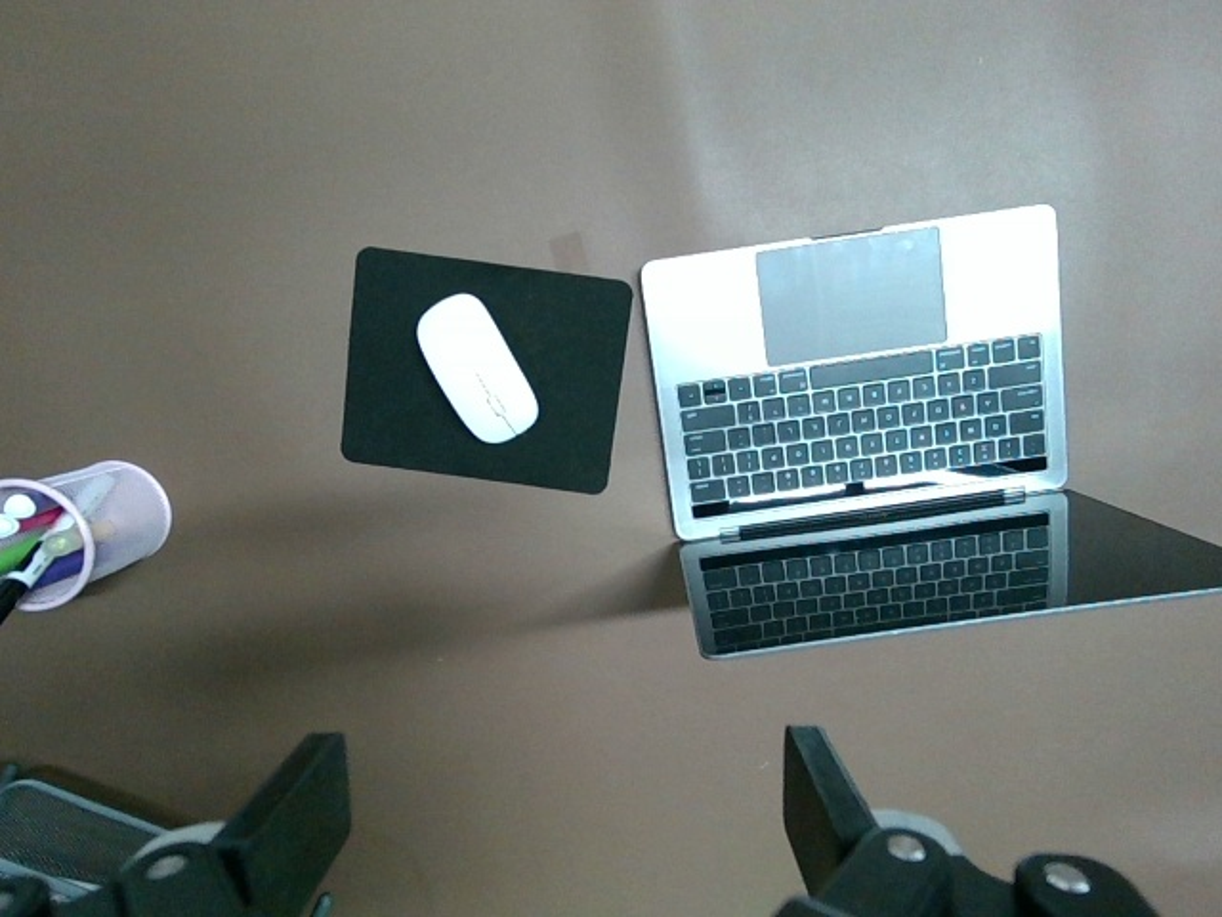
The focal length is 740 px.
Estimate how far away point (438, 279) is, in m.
0.544
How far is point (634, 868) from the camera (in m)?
0.617
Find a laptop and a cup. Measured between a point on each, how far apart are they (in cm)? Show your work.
Laptop: at (854, 381), depth ≈ 54.6 cm
Cup: at (117, 505), depth ≈ 53.6 cm
Offset in the image plane ≈ 54.8 cm
Depth offset = 54.6 − 53.6 = 1.0 cm
Total distance = √(offset in the image plane² + depth offset²) = √(54.8² + 1.0²) = 54.8 cm
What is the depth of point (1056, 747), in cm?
59.5
